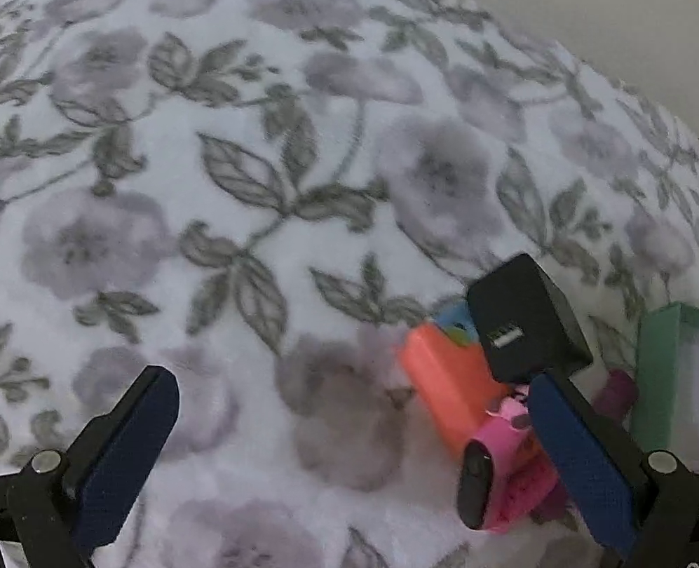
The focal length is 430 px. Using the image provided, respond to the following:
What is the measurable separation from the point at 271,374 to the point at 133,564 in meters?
0.100

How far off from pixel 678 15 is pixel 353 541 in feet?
1.388

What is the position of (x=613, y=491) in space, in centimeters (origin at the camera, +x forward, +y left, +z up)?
(6.7, -5.2, -4.2)

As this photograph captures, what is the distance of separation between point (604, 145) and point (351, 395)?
0.234 m

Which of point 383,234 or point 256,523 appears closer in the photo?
point 256,523

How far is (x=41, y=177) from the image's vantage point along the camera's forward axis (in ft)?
0.558

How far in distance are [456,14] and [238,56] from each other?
0.166 metres

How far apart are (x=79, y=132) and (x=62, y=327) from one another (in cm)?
10.2

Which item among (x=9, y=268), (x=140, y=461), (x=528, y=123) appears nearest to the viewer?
(x=140, y=461)

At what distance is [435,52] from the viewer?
244 millimetres

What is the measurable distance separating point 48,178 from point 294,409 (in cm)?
16.2

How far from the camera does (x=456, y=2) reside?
27.0cm

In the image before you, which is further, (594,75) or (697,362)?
(594,75)

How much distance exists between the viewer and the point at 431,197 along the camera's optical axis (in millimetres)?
204

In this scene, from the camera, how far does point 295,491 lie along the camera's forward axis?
15.0cm

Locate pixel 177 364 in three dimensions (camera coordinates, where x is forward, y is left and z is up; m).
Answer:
(0.158, 0.067, -0.033)

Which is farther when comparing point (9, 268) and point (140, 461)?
point (9, 268)

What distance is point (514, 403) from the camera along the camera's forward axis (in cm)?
13.8

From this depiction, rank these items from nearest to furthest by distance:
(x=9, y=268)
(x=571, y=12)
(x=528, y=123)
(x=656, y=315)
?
(x=9, y=268) < (x=656, y=315) < (x=528, y=123) < (x=571, y=12)

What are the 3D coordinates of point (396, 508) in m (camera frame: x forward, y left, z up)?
(0.154, -0.018, -0.089)

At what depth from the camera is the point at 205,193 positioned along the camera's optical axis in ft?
0.603

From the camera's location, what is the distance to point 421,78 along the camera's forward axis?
0.764 ft

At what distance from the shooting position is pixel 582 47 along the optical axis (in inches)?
11.29
